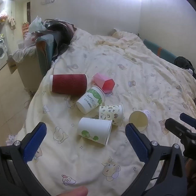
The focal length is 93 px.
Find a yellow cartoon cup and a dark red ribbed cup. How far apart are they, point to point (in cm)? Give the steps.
Yellow cartoon cup: at (111, 114), depth ~ 25.3 cm
Dark red ribbed cup: at (68, 84), depth ~ 30.4 cm
Difference across the image ~ 15.8 cm
Depth difference = 30.4 - 25.3 = 5.1 cm
Straight-line distance = sqrt(difference across the image**2 + depth difference**2) = sqrt(15.8**2 + 5.1**2) = 16.6 cm
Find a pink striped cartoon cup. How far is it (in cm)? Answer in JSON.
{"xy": [140, 119], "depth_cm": 24.9}
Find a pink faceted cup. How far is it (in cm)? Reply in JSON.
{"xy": [105, 84], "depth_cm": 36.9}
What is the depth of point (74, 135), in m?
0.249
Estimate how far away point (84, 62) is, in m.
0.542
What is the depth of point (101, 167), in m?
0.170
